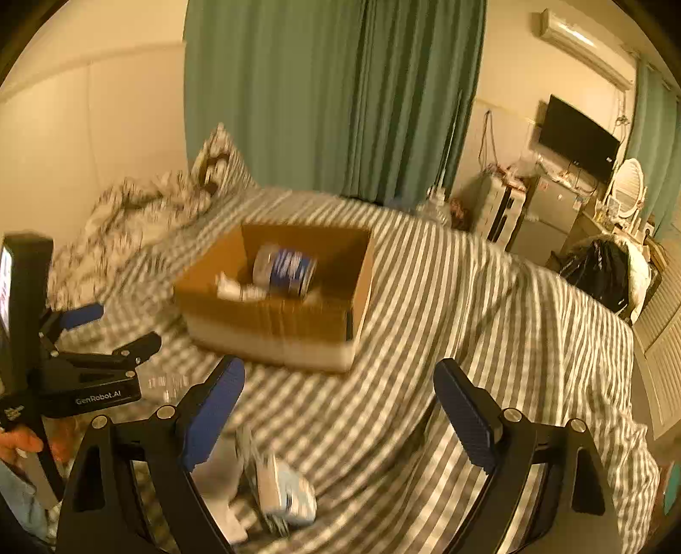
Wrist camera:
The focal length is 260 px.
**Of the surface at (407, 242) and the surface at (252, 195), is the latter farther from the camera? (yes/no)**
yes

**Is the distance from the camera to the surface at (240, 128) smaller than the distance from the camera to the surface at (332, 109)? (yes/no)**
yes

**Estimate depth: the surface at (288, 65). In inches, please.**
38.2 inches

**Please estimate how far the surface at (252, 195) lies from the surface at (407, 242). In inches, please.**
16.7 inches

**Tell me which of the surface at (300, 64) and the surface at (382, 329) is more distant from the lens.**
the surface at (300, 64)

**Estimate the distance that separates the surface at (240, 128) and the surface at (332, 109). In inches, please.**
35.6 inches

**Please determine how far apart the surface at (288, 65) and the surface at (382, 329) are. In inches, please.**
51.3 inches

